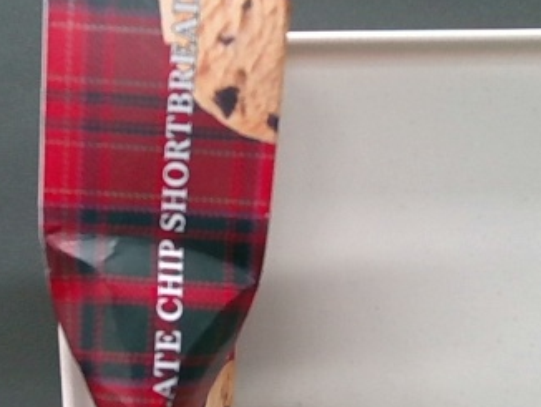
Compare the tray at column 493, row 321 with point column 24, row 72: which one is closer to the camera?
point column 24, row 72
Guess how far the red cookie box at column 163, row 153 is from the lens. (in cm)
10cm
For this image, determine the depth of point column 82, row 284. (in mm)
97mm
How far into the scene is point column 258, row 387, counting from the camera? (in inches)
7in
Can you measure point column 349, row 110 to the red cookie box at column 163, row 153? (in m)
0.10m
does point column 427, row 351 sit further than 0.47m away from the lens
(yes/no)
no
